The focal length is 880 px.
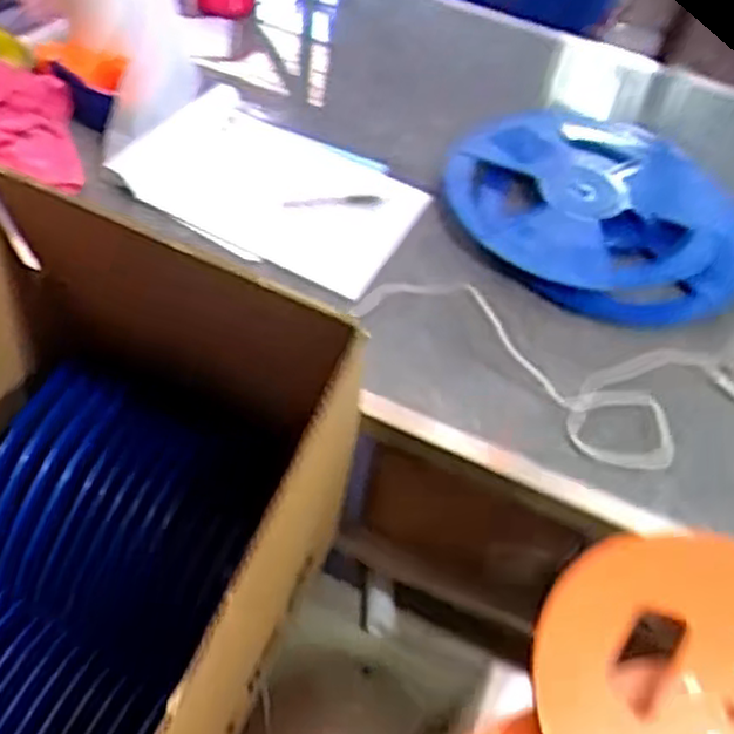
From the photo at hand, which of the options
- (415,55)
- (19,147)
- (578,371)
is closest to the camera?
(578,371)

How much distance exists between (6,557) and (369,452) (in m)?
0.404

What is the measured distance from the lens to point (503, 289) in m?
0.946

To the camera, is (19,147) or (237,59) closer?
(19,147)

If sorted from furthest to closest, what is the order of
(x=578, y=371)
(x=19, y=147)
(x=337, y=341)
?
1. (x=19, y=147)
2. (x=578, y=371)
3. (x=337, y=341)

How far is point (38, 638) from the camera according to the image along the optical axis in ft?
2.632

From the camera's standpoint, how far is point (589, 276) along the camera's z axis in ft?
3.160

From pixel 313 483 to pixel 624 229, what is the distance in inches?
21.07

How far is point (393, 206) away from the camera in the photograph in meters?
1.041

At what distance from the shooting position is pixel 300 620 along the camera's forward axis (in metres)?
1.140

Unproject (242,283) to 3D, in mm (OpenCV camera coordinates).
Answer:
(-98, -66, 687)

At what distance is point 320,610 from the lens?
45.35 inches

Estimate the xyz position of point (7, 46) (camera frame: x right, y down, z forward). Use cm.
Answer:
(-47.5, -42.4, 112.4)

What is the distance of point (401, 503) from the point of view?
3.455 feet

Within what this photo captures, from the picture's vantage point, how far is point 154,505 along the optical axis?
861 mm

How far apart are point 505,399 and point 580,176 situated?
1.009ft

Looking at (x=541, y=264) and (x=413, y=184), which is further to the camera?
(x=413, y=184)

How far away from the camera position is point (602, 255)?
98.2 centimetres

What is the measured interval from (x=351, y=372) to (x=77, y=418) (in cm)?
35.0

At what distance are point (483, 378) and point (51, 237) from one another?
17.70 inches

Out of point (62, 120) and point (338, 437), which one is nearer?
point (338, 437)

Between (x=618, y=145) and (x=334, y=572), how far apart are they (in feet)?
2.162

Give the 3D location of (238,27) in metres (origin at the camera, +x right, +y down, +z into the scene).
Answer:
(-0.186, -0.492, 1.248)
